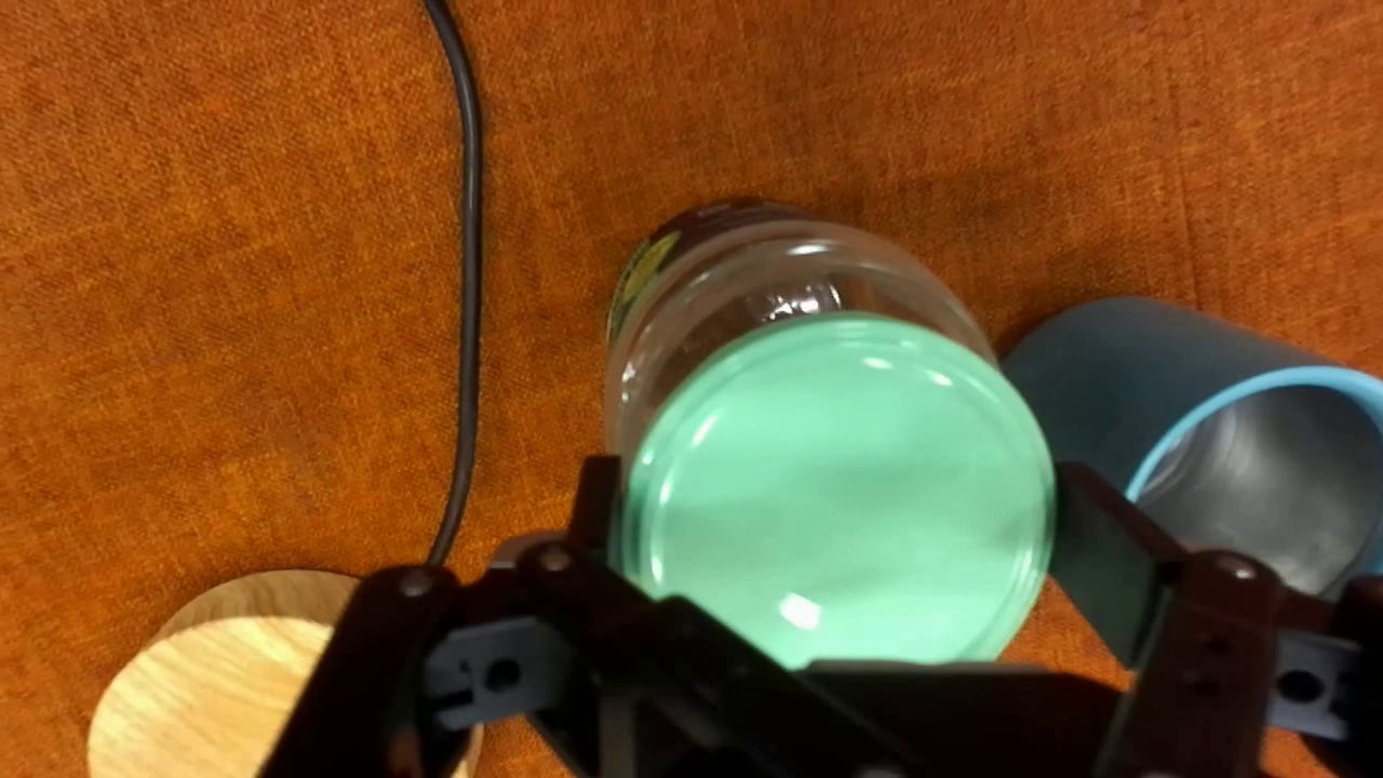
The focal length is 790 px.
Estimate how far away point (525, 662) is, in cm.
11.4
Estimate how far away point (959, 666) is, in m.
0.10
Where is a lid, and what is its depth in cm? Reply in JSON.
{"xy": [843, 484], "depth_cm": 14.9}
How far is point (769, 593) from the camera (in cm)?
15.3
